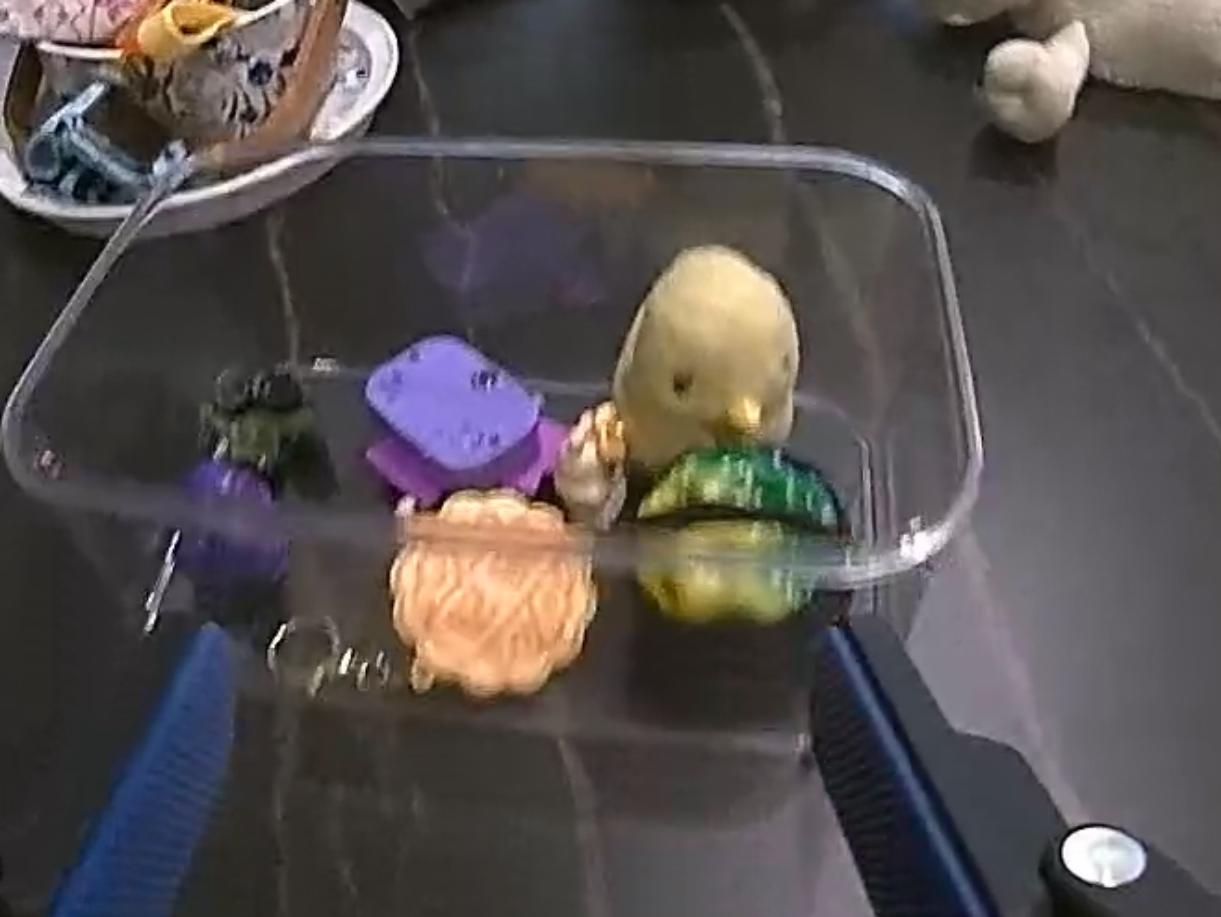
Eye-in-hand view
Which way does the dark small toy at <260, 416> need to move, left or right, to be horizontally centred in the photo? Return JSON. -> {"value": "right"}
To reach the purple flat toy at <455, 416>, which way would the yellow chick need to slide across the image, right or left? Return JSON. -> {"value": "left"}
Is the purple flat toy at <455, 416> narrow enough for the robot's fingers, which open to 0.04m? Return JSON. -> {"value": false}
